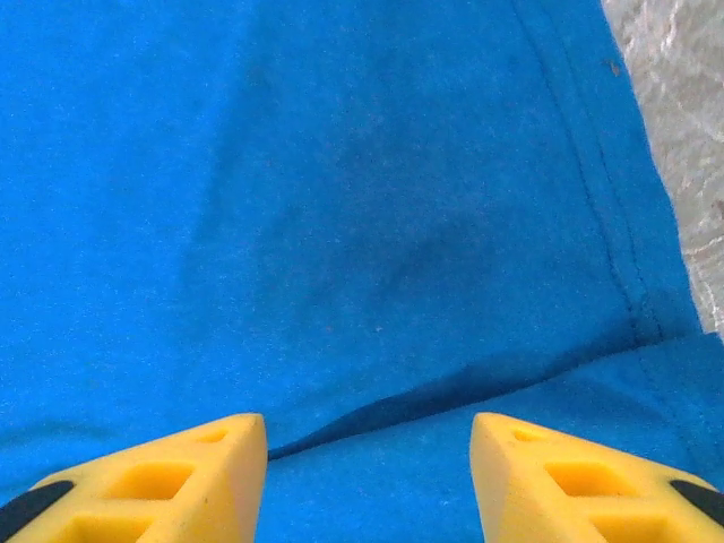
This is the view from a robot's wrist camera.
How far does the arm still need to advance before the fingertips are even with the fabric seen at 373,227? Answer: Approximately 5.9 centimeters
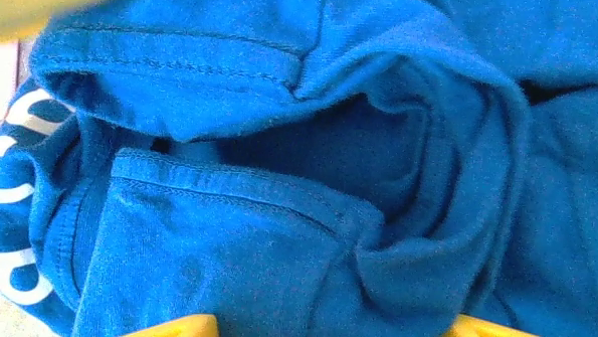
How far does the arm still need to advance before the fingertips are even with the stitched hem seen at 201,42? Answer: Approximately 2.6 centimeters
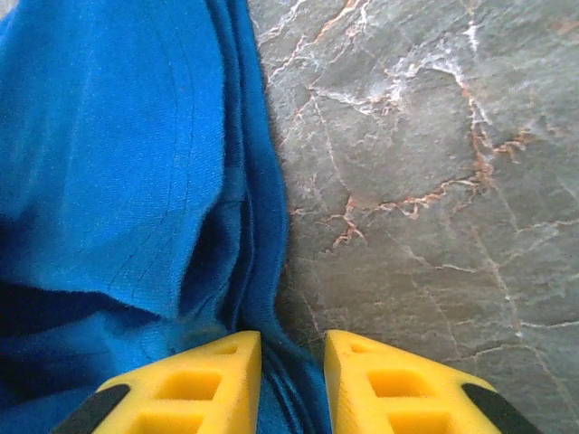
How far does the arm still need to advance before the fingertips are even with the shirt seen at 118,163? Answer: Approximately 3.0 centimeters
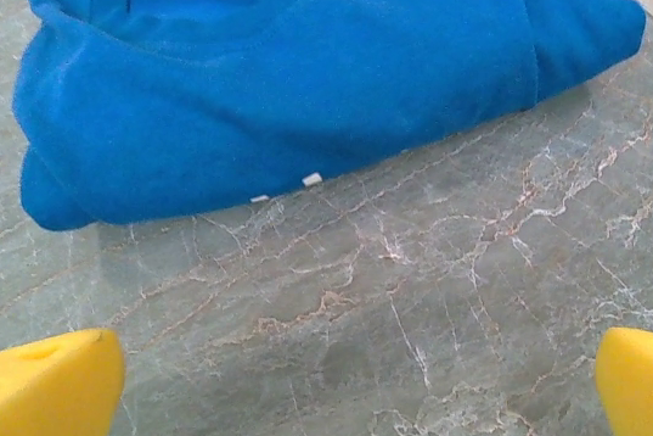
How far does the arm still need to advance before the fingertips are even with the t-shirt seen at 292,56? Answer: Approximately 10.7 centimeters
